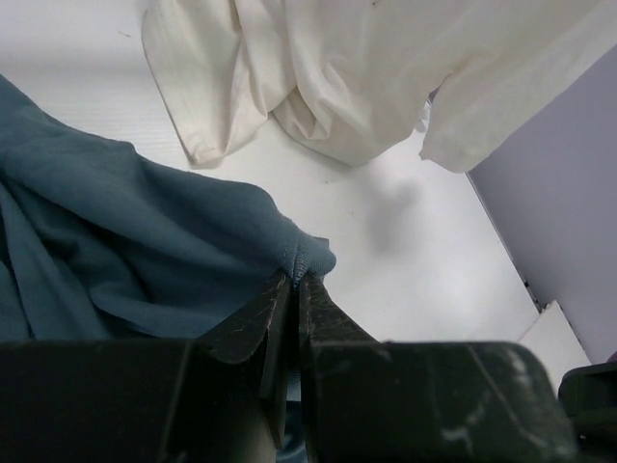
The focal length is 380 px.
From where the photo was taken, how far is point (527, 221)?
0.608m

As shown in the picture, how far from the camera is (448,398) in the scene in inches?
1.19

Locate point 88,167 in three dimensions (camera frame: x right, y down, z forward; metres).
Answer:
(-0.120, -0.037, 0.200)

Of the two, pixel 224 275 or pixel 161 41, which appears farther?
pixel 161 41

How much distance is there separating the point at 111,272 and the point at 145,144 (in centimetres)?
12.7

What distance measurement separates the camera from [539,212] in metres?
0.593

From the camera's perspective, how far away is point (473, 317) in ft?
1.545

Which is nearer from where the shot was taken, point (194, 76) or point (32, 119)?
point (32, 119)

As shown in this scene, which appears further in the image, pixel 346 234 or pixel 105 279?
pixel 346 234

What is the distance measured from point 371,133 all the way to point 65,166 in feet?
0.936

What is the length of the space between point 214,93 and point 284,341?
12.05 inches

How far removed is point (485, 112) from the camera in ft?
1.016

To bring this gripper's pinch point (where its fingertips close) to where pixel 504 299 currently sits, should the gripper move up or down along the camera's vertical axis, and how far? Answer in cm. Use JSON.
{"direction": "down", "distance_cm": 7.2}

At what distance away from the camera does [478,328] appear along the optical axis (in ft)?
1.542

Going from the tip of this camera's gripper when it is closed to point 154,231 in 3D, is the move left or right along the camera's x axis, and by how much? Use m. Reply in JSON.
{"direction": "left", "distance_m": 0.073}

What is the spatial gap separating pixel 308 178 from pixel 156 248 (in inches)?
8.80

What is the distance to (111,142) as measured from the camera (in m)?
0.220

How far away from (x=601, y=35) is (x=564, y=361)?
1.571 ft

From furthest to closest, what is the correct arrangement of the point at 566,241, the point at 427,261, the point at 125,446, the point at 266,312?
the point at 566,241
the point at 427,261
the point at 266,312
the point at 125,446

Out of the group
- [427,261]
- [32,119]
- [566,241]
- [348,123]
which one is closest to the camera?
[32,119]

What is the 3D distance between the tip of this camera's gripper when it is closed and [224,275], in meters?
0.046

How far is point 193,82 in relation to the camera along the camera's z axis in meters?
0.342

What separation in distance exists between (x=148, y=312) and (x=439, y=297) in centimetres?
34.1

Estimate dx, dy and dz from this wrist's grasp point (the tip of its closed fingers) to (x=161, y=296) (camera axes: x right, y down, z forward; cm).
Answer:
(-7.9, 1.8, 6.4)

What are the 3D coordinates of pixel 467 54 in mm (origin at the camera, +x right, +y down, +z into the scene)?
(135, -159, 325)

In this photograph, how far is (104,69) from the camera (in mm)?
301

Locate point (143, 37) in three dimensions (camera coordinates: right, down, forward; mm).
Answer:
(-150, -178, 333)
